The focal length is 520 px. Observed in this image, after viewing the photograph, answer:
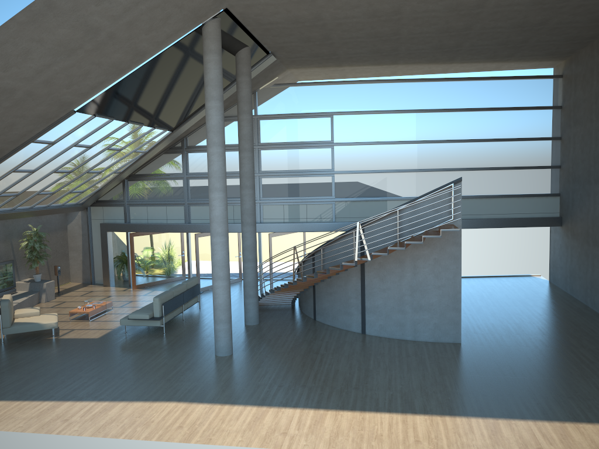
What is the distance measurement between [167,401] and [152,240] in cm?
1046

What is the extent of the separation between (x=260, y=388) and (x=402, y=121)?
33.6 ft

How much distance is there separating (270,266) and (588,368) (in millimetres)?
9433

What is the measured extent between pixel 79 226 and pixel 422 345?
1362cm

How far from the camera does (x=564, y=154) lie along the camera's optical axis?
52.9ft

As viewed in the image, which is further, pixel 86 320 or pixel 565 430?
pixel 86 320

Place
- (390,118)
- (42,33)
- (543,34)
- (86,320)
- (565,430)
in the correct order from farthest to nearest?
(390,118), (86,320), (543,34), (42,33), (565,430)

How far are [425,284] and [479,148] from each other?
6.91 metres

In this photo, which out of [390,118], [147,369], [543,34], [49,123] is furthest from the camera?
[390,118]

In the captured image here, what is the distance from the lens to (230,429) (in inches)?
304

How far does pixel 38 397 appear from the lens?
29.7ft

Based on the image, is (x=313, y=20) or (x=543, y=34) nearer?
(x=313, y=20)

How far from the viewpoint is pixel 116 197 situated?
18459 mm

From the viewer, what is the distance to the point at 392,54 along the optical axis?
14.7 metres

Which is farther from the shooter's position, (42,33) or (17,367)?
(17,367)

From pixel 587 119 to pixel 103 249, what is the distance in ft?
52.3

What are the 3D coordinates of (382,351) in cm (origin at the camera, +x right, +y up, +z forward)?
(176, -269, 1098)

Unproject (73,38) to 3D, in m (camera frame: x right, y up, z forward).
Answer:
(-3.69, 3.04, 8.50)

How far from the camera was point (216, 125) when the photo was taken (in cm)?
1051

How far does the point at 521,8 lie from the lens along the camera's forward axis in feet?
35.5

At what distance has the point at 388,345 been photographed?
11.4m

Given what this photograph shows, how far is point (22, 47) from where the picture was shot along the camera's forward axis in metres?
7.98

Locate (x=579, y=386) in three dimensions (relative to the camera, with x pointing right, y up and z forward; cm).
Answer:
(485, -280, 897)
